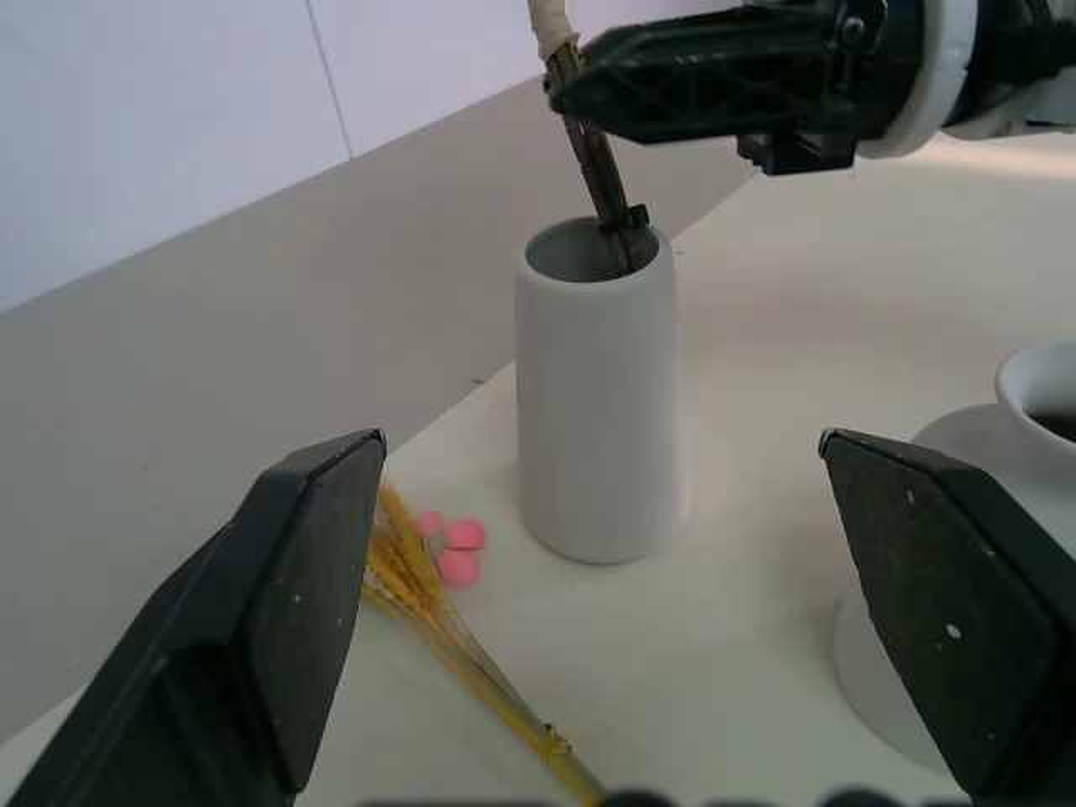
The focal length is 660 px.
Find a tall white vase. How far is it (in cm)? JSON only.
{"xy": [599, 379], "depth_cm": 23.7}
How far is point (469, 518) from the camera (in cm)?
31.9
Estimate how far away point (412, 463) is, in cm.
35.5
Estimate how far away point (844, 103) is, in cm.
17.6
